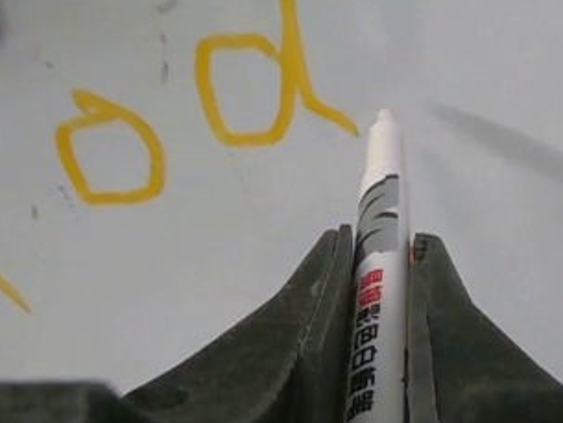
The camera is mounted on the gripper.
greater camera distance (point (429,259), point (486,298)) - Point (486,298).
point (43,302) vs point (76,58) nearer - Point (76,58).
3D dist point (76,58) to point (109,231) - 52 millimeters.
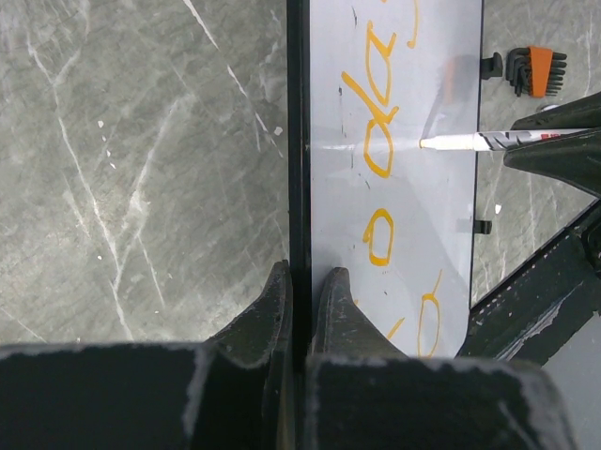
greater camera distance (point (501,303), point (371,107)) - Point (501,303).
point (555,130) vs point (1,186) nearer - Point (555,130).
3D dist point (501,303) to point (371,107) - 348 millimeters.
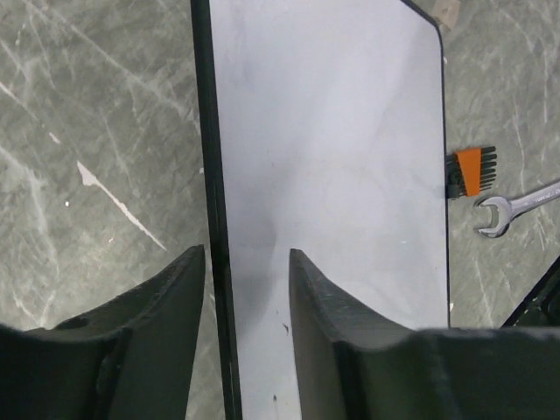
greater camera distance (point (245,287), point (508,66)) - Point (508,66).
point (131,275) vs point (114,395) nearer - Point (114,395).
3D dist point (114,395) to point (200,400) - 313 millimeters.
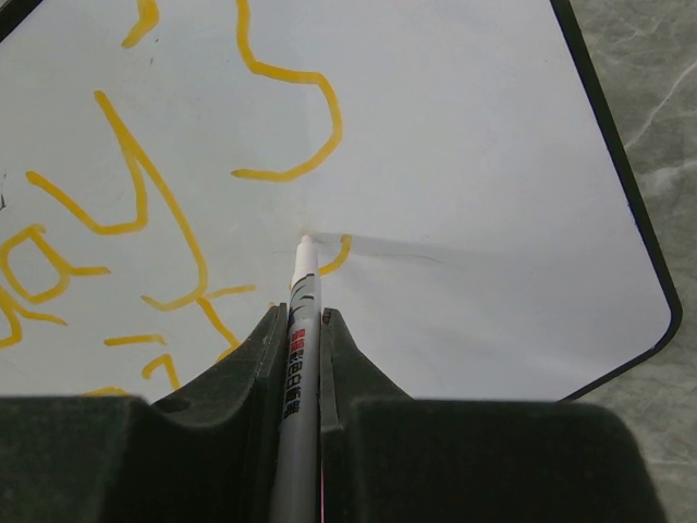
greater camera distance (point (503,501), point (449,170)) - Point (449,170).
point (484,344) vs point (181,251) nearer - Point (181,251).
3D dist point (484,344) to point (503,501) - 215 millimeters.
